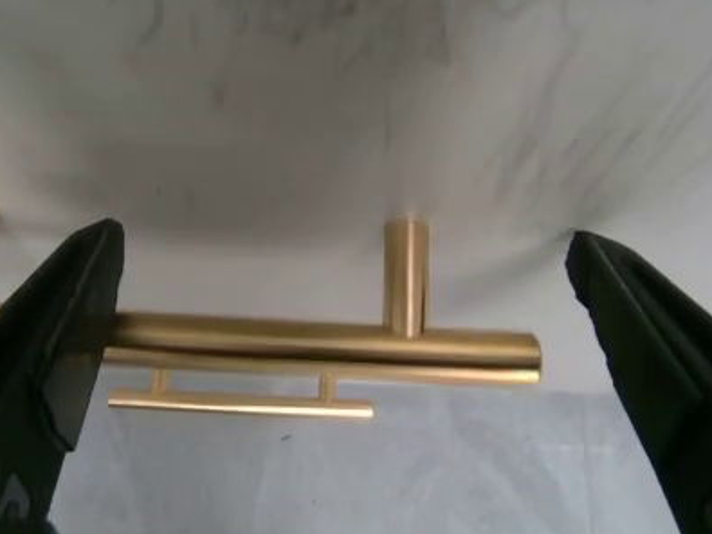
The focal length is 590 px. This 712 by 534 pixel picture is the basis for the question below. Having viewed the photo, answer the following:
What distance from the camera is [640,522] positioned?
555mm

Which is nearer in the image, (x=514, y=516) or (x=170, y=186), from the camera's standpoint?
(x=170, y=186)

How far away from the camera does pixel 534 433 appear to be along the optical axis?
22.10 inches

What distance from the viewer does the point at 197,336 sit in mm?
128

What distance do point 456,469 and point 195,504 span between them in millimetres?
233

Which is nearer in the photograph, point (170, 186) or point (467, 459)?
point (170, 186)

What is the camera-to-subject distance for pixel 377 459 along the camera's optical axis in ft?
1.751

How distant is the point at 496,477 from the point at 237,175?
19.30 inches

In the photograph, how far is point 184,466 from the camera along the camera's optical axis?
510 millimetres

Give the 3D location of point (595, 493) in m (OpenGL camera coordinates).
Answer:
(0.216, -0.205, -0.556)

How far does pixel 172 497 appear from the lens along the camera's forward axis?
0.501 meters

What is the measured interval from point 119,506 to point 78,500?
1.39 inches

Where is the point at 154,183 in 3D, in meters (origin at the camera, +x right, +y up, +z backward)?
(-0.046, 0.019, -0.132)

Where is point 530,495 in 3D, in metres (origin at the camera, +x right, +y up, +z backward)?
(0.156, -0.205, -0.546)

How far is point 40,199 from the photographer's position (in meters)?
0.140

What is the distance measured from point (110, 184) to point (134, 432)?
0.437 meters

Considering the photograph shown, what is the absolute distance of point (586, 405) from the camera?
1.892ft

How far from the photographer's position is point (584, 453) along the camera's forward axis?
0.564m

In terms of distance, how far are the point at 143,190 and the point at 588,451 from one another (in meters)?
0.537

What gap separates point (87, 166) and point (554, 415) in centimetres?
53.0
